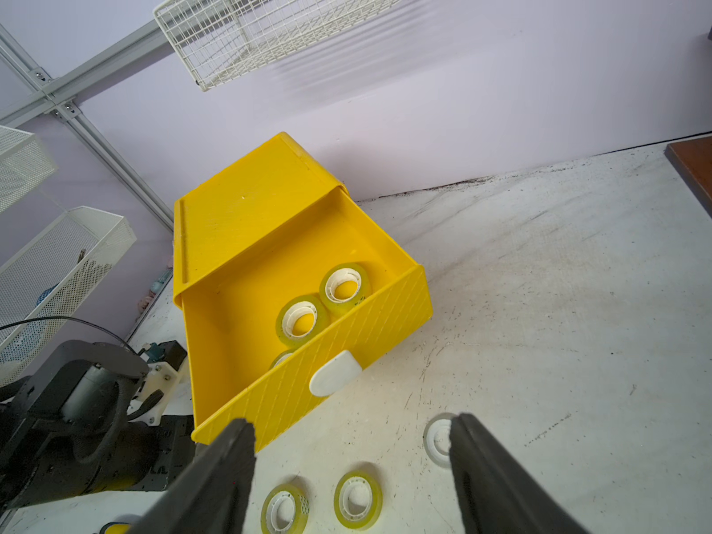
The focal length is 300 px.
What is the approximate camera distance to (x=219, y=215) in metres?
0.343

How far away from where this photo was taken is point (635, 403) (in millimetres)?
293

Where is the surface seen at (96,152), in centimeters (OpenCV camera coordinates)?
(-60.2, -24.7, 67.3)

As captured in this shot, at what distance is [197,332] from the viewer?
0.871 feet

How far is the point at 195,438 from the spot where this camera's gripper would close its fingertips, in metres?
0.144

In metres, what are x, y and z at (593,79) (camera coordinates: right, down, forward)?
(0.333, -0.244, 0.421)

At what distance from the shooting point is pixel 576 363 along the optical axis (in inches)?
12.96

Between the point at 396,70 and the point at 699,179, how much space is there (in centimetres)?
42.2

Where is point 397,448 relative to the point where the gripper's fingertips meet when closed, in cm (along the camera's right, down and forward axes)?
(4.7, 14.0, 24.2)

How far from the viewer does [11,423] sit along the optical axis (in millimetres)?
225

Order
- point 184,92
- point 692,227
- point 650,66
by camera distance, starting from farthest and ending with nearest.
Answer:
point 184,92, point 650,66, point 692,227

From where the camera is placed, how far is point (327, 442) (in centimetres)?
36.8

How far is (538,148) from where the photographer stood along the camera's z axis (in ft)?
1.650

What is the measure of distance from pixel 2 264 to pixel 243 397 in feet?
2.173

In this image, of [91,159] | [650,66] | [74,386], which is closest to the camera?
[74,386]

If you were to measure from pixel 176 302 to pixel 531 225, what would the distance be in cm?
47.7

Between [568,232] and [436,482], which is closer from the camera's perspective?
[436,482]

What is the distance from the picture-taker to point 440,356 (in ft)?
1.266

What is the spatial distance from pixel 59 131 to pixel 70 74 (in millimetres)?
136

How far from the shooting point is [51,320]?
19.53 inches

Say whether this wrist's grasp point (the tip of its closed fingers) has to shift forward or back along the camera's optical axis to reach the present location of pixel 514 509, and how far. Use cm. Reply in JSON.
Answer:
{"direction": "back", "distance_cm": 3.4}

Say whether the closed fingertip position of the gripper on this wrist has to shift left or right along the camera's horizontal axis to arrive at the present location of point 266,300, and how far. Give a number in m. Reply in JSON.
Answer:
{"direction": "left", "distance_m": 0.095}

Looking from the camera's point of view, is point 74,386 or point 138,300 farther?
point 138,300

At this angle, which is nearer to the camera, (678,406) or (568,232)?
(678,406)

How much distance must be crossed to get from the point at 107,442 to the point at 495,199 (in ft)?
1.904

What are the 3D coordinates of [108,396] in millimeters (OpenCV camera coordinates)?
(-213, 104, 255)

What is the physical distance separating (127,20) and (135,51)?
1.65 inches
